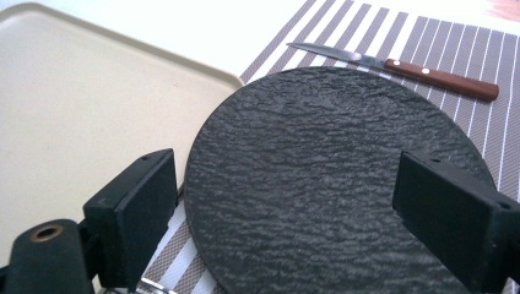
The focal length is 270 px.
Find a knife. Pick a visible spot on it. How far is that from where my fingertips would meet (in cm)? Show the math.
Where the fingertips would meet: at (280, 162), depth ≈ 11.2 cm
Knife: at (474, 88), depth ≈ 23.8 cm
Ahead = object depth − fingertip depth = 23.8 − 11.2 = 12.6 cm
Right of the fingertips ≈ 18.4 cm
Down from the fingertips ≈ -5.9 cm
Straight-line distance = √(ahead² + right² + down²) = √(12.6² + 18.4² + (-5.9)²) = 23.1 cm
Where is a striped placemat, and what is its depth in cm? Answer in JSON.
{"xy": [471, 52], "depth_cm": 28.0}
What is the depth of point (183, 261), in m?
0.18
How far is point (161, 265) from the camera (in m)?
0.18
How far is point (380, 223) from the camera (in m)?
0.17
